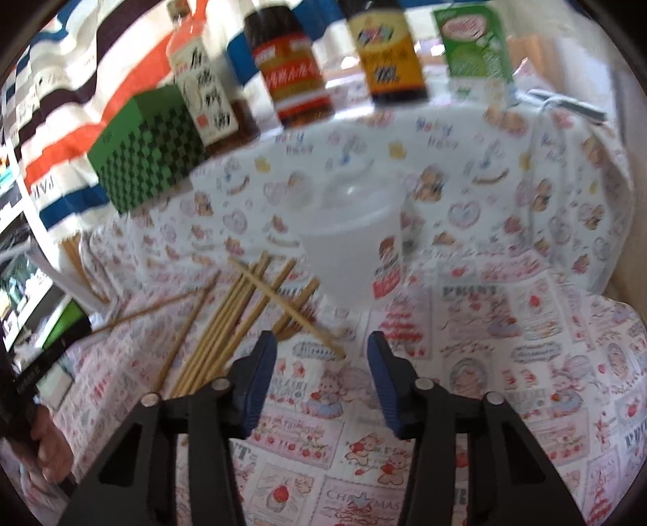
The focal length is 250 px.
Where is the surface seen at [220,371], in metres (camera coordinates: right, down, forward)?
(-0.092, 0.089, 0.200)

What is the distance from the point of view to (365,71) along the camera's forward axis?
6.69 inches

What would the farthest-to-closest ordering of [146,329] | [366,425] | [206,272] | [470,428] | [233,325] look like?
[206,272] → [146,329] → [233,325] → [366,425] → [470,428]

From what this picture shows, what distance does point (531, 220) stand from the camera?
0.622 ft

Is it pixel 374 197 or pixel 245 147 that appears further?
pixel 245 147

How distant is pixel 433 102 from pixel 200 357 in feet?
1.091

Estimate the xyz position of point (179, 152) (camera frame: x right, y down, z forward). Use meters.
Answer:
(-0.172, -0.146, 0.236)

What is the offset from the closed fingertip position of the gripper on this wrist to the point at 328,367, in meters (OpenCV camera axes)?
(0.004, 0.035, 0.049)

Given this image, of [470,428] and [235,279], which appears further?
[235,279]

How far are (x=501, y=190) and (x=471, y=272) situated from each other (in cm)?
8.8

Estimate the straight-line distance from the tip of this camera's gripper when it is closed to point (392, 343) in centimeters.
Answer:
7.4

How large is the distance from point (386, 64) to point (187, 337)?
34.3 centimetres

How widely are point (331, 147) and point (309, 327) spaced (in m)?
0.161

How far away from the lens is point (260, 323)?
0.777ft

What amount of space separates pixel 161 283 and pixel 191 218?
0.165m

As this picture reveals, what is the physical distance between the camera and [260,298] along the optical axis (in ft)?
0.876

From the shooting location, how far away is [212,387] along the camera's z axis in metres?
0.071

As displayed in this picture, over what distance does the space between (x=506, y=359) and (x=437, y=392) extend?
0.378 ft

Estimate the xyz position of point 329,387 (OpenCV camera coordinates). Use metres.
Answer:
(0.005, 0.082, 0.165)

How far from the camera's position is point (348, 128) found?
189mm

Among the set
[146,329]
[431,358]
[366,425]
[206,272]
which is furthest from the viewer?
[206,272]

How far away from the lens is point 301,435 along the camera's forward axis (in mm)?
140

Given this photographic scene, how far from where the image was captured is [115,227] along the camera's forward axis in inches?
13.87

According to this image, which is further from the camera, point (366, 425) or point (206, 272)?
point (206, 272)

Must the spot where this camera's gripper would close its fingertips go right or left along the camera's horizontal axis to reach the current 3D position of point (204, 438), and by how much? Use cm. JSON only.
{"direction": "left", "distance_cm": 3.2}

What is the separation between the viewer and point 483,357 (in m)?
0.142

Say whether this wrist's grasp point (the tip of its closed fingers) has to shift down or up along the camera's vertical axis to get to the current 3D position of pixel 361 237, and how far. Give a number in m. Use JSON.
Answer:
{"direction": "up", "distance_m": 0.060}
